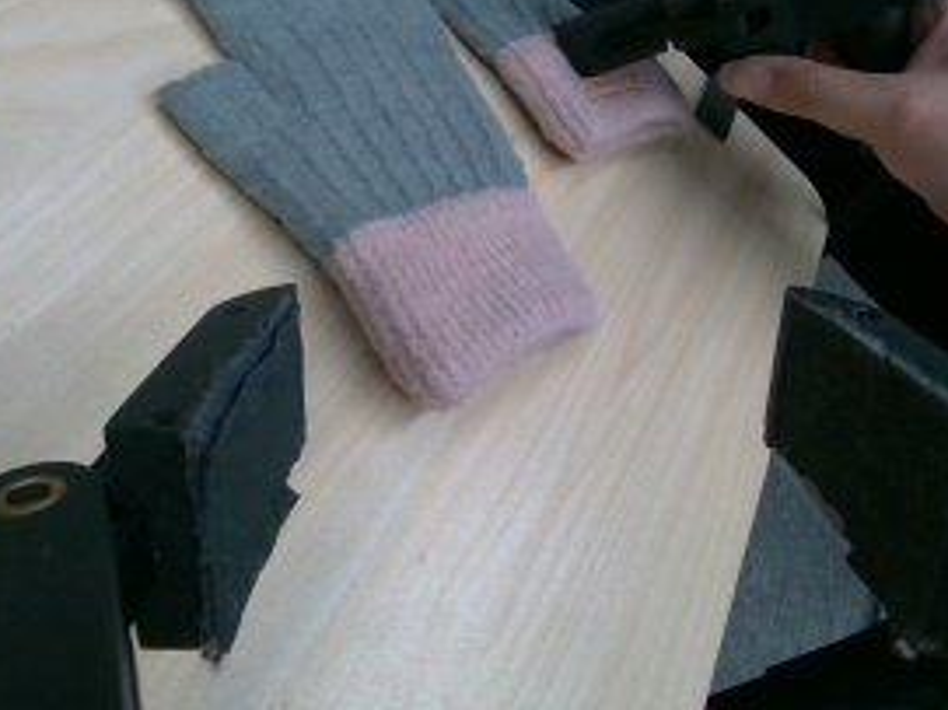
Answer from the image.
**Question:** How wide is the pink cuff at (x=453, y=274) where the fingers would close on it?
**Answer:** I'd put it at 5.0 cm.

**Question:** Please tell me the depth of the mitten at (x=341, y=120) as seen from the camera.
**Answer:** 22.2 cm from the camera.

